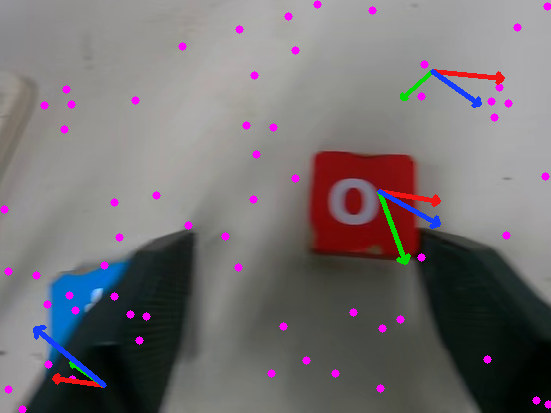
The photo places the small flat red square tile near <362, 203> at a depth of 9.7 cm.
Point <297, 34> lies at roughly 12.7 cm from the camera.
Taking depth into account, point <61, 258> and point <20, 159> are 4.4 cm apart.
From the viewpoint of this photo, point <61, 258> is 11.3 cm away.
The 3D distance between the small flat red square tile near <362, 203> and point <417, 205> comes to 2.1 cm.
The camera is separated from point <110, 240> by 11.3 cm.
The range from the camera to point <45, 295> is 11.0 cm.
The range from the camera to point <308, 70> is 12.2 cm.
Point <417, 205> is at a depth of 10.5 cm.
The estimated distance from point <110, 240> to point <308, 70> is 9.1 cm.
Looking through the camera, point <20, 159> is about 12.5 cm away.
